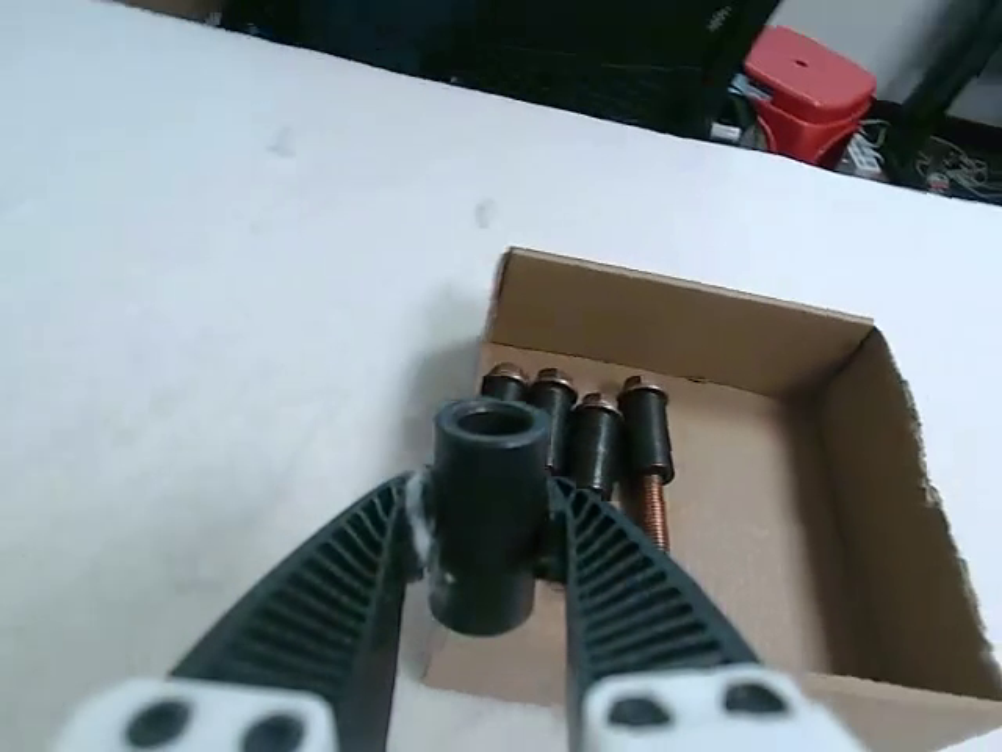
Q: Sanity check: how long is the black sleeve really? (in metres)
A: 0.043 meters
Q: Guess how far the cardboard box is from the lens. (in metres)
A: 0.299 meters
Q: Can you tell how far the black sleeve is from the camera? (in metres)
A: 0.120 meters
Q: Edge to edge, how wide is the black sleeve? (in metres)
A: 0.022 meters
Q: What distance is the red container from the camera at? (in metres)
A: 1.320 meters
